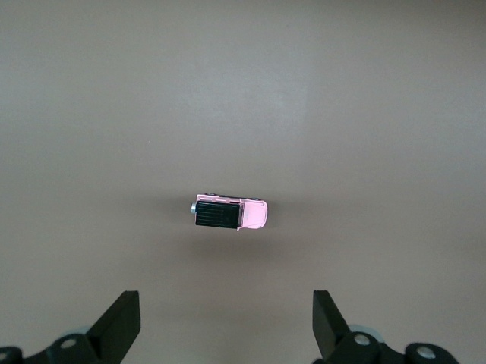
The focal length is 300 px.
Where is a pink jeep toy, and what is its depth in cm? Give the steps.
Position in the image: (216, 211)
Edge pixels: (191, 208), (266, 216)
Size in the image = sqrt((266 - 191)^2 + (216 - 208)^2) = 75 px
Actual size ≈ 12.9 cm
Distance = focal length * actual size / size in the image = 300 * 12.9 / 75 = 51.6 cm
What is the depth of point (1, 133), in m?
0.515
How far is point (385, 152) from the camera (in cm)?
53.0
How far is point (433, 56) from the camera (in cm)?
50.7
